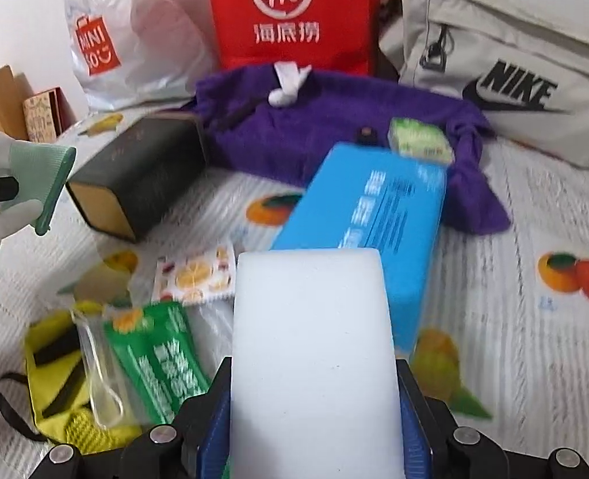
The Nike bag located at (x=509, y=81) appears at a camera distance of 13.1 in.
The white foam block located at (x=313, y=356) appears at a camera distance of 4.0 in.
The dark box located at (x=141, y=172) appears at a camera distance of 10.6 in.
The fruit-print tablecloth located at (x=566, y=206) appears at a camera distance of 11.3 in.
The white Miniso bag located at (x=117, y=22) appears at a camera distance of 15.1 in.
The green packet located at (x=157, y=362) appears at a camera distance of 7.3 in.
